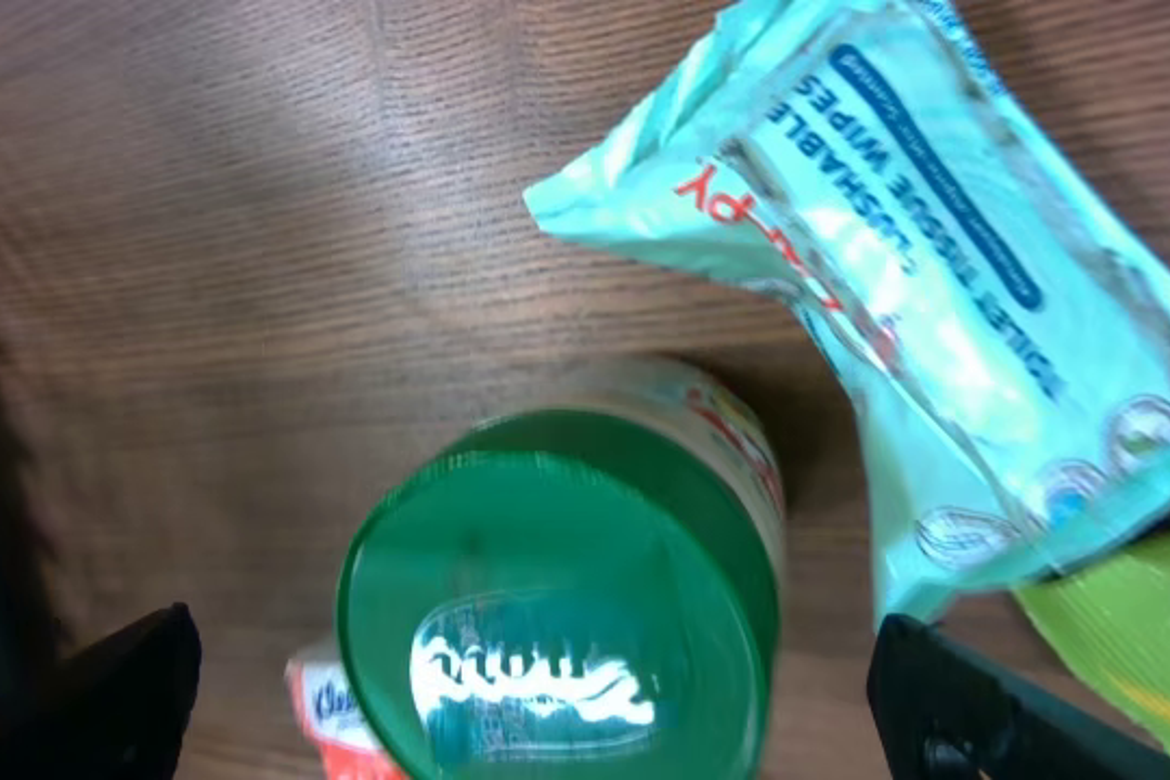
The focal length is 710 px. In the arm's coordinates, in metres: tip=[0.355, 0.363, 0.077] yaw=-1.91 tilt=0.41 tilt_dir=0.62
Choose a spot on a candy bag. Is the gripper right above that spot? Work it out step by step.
Candy bag: at (830, 172)
Spot straight below the gripper: (541, 630)
Gap right in the image ≈ 0.034 m
Gap up in the image ≈ 0.064 m
Image right, in the arm's axes = (cos(yaw), sin(yaw)) = (cos(-1.91), sin(-1.91)) = (-0.333, -0.943)
Image up, in the arm's axes = (-sin(yaw), cos(yaw)) = (0.943, -0.333)
Move = gap right × image right + gap up × image up = 0.034 × (-0.333, -0.943) + 0.064 × (0.943, -0.333) = (0.049, -0.053) m
New position = tip + move = (0.355, 0.363) + (0.049, -0.053) = (0.404, 0.310) m
Length of the move = √(0.049² + (-0.053)²) = 0.072 m
Lined up (within 0.02 m)? 0.072 ≥ 0.02, so no
